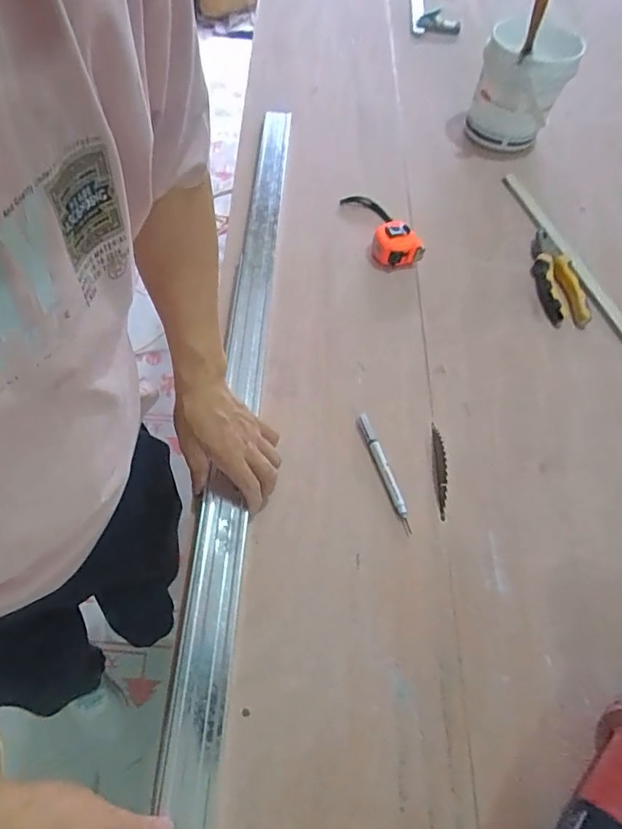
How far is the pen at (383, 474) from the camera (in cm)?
59.9
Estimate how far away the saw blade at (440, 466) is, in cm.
60.2
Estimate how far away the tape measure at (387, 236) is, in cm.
80.3
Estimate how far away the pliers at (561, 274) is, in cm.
76.7
